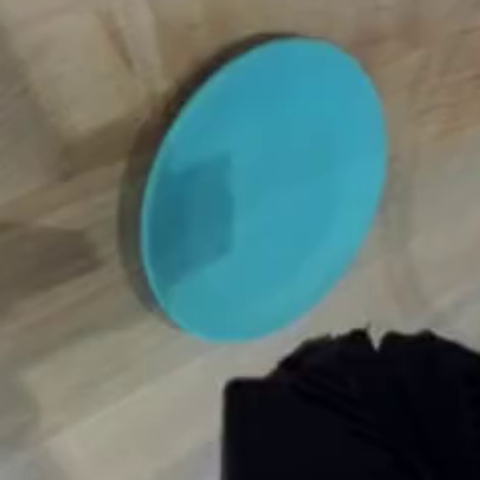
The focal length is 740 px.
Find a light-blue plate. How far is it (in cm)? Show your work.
Pixel: (264, 187)
Endpoints: (195, 334), (331, 45)
Apparent size = √((331 - 195)² + (334 - 45)²) = 319 px
Physical size ≈ 11.3 cm
Depth = focal length · physical size / apparent size = 740 · 11.3 / 319 = 26.2 cm
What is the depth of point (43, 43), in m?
0.202
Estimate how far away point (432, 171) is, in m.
0.334
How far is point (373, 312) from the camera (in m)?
0.353
